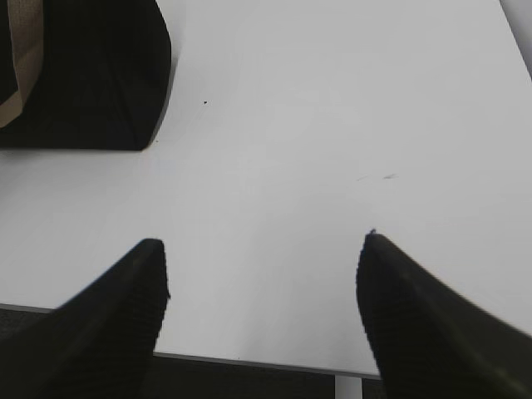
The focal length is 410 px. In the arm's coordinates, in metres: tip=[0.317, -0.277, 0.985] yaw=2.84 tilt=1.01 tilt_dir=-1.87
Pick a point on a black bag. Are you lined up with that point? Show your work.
Black bag: pixel (91, 76)
Spot straight below the gripper: (264, 382)
Error right in the picture ~ -0.148 m
Error up in the picture ~ 0.240 m
Picture right, in the arm's axes = (cos(yaw), sin(yaw)) = (cos(2.84), sin(2.84)) = (-0.955, 0.297)
Picture up, in the arm's axes = (-sin(yaw), cos(yaw)) = (-0.297, -0.955)
Move = error right * picture right + error up * picture up = -0.148 * (-0.955, 0.297) + 0.240 * (-0.297, -0.955) = (0.070, -0.273) m
Target = tip + move = (0.317, -0.277) + (0.070, -0.273) = (0.387, -0.550) m
Length of the move = sqrt(0.070**2 + (-0.273)**2) = 0.282 m
Lined up (within 0.02 m)? 0.282 >= 0.02, so no
